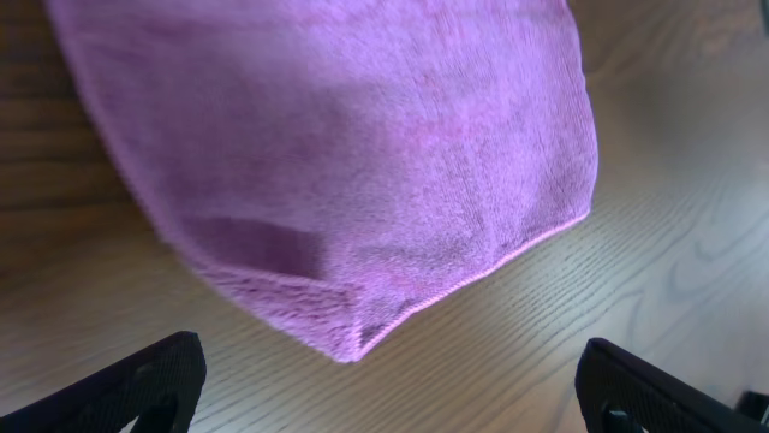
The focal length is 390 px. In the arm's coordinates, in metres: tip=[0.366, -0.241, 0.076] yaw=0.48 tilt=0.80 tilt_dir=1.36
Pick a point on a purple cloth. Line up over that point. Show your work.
Purple cloth: pixel (351, 138)
Where the gripper would land: (295, 324)
Gap right in the picture ~ 0.029 m
Gap up in the picture ~ 0.081 m
Picture right, in the arm's axes = (cos(yaw), sin(yaw)) = (cos(0.48), sin(0.48)) = (0.887, 0.462)
Picture up, in the arm's axes = (-sin(yaw), cos(yaw)) = (-0.462, 0.887)
Move = gap right * picture right + gap up * picture up = 0.029 * (0.887, 0.462) + 0.081 * (-0.462, 0.887) = (-0.012, 0.085) m
New position = tip + move = (0.366, -0.241) + (-0.012, 0.085) = (0.354, -0.156) m
Length of the move = sqrt((-0.012)**2 + 0.085**2) = 0.086 m
Lined up already (within 0.02 m)? 0.086 >= 0.02, so no
